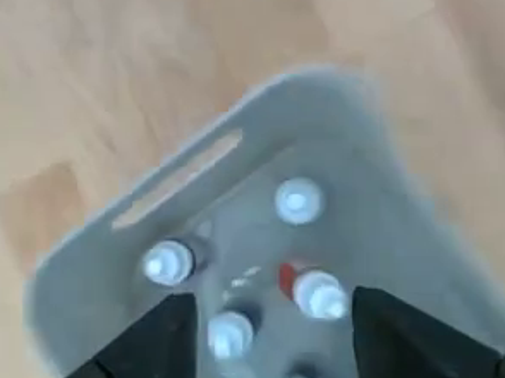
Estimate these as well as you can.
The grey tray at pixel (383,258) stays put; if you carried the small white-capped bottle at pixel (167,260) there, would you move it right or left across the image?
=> right
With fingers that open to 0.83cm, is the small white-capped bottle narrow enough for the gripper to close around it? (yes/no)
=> no
